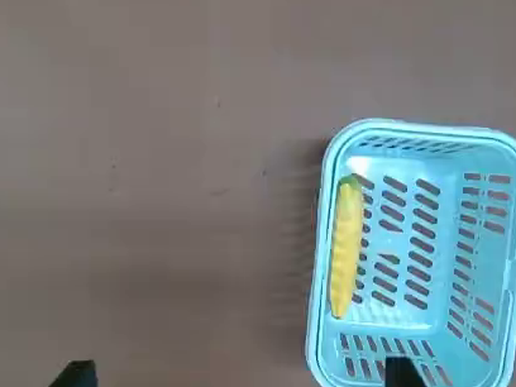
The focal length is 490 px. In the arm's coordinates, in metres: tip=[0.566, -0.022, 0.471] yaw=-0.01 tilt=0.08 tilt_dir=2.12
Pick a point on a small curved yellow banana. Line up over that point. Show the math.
Small curved yellow banana: pixel (348, 225)
Going straight down, the gripper lands at: (282, 216)
Error right in the picture ≈ 0.077 m
Error up in the picture ≈ -0.005 m
Picture right, in the arm's axes = (cos(yaw), sin(yaw)) = (cos(-0.01), sin(-0.01)) = (1.000, -0.010)
Picture up, in the arm's axes = (-sin(yaw), cos(yaw)) = (0.010, 1.000)
Move = error right × picture right + error up × picture up = 0.077 × (1.000, -0.010) + (-0.005) × (0.010, 1.000) = (0.077, -0.006) m
Goal = tip + move = (0.566, -0.022) + (0.077, -0.006) = (0.643, -0.028) m
Length of the move = √(0.077² + (-0.006)²) = 0.077 m
Already lined up (within 0.02 m)? 0.077 ≥ 0.02, so no
